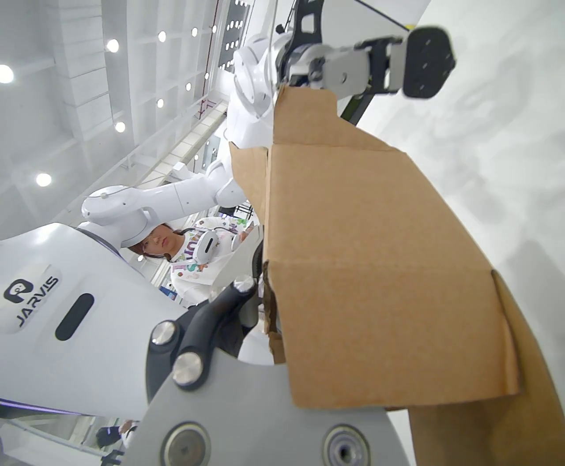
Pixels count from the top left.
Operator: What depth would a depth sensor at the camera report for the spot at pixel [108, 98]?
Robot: 412.3 cm
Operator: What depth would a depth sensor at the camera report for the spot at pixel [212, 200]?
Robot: 53.8 cm
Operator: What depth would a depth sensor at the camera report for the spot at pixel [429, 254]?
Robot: 7.1 cm
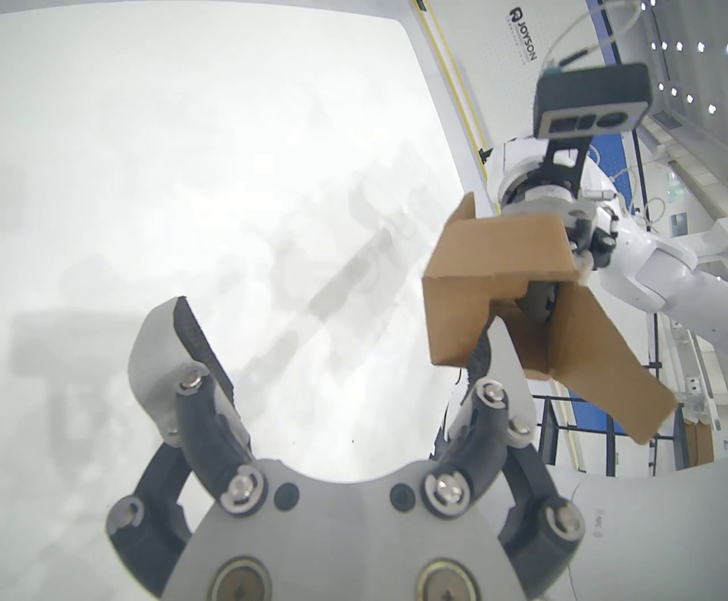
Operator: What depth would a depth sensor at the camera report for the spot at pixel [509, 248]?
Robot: 16.2 cm
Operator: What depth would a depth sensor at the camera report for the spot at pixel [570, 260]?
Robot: 13.8 cm
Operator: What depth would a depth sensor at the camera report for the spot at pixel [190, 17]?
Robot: 20.6 cm
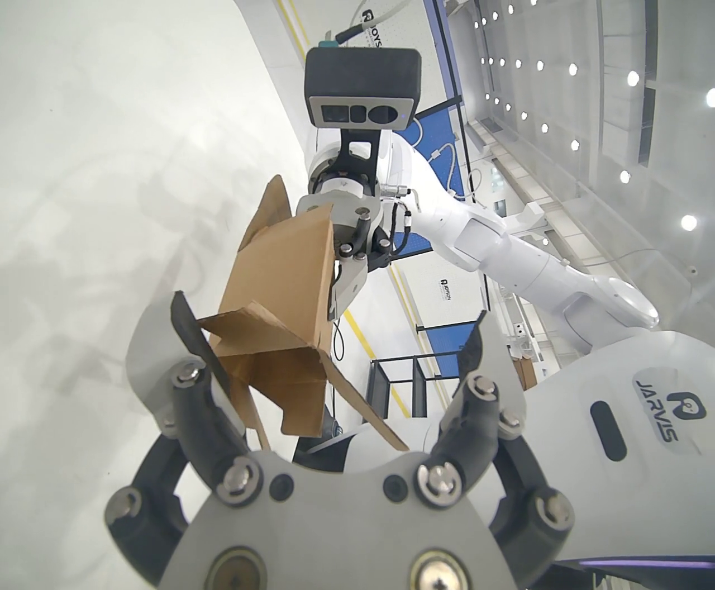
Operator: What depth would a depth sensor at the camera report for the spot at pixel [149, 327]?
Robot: 8.5 cm
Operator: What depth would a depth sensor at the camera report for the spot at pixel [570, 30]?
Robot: 333.9 cm
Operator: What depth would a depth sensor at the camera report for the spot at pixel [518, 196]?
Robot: 524.8 cm
